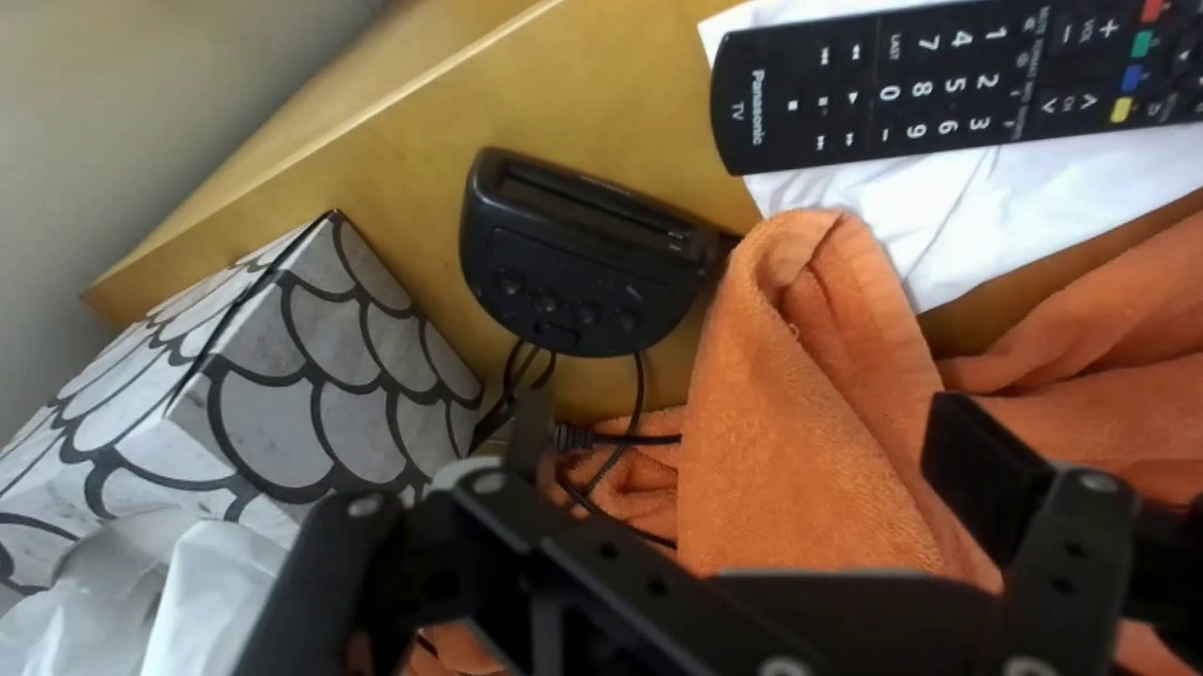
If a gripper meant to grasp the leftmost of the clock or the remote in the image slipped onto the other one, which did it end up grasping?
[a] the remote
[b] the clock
a
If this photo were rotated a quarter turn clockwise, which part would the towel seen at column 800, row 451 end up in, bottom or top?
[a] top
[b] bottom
b
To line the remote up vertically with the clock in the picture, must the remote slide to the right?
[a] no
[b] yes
a
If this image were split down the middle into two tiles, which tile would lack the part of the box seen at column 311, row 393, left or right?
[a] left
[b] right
b
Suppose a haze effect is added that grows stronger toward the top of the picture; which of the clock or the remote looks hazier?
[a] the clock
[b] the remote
b
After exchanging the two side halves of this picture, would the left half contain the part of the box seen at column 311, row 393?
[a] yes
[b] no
b
